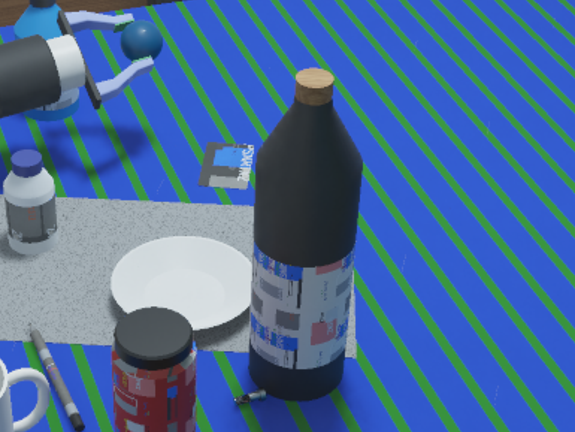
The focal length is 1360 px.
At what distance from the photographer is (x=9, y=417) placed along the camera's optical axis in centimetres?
110.1

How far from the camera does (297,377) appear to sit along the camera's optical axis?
3.948 feet

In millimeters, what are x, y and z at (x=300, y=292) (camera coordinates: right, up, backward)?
(11, -64, -1144)

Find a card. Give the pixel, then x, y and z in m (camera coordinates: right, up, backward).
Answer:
(226, 165), at (-0.068, 0.056, -1.511)

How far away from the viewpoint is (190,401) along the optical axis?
43.12 inches

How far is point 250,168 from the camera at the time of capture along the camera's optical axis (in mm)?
1508

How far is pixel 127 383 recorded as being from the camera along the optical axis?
1.066 m

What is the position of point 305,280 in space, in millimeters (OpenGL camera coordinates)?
(15, -54, -1136)

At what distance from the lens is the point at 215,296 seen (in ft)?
4.347

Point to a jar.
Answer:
[154, 395]

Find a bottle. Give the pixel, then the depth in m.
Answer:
(303, 245), 1.114 m

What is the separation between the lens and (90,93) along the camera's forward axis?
1.431m

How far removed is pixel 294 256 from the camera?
112.2 centimetres
